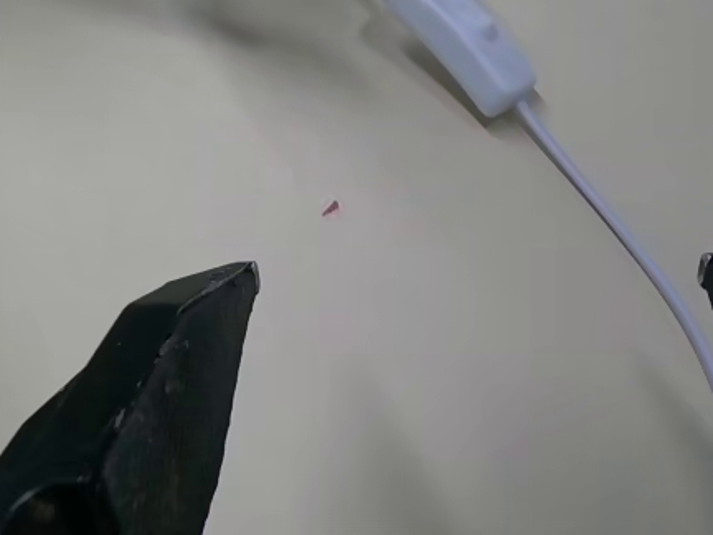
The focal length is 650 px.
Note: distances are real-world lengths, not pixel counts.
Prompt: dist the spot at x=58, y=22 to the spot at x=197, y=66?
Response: 0.062m

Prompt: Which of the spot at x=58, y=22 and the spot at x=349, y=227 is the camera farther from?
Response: the spot at x=58, y=22

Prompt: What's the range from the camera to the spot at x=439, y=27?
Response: 0.217m

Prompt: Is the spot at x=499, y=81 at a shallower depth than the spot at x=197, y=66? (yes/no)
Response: yes

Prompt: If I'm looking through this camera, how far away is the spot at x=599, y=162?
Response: 0.216m

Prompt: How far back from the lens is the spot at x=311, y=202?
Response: 0.219m

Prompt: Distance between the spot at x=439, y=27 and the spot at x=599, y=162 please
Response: 0.072m

